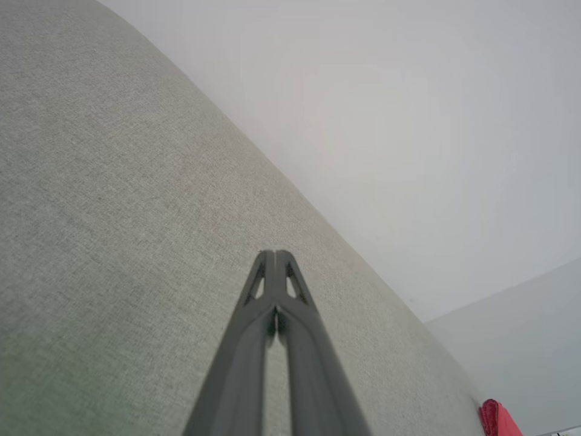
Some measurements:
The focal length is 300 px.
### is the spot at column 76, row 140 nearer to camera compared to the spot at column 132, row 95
yes

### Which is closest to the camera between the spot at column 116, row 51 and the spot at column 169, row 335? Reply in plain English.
The spot at column 169, row 335 is nearer.

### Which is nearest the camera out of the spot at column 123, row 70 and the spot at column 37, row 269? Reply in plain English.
the spot at column 37, row 269

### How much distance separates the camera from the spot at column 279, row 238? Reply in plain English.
The spot at column 279, row 238 sits about 29.9 centimeters away.

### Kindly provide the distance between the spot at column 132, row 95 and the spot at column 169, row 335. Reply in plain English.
Just about 21.3 centimeters.

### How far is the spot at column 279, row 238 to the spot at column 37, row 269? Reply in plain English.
The distance is about 19.8 centimeters.

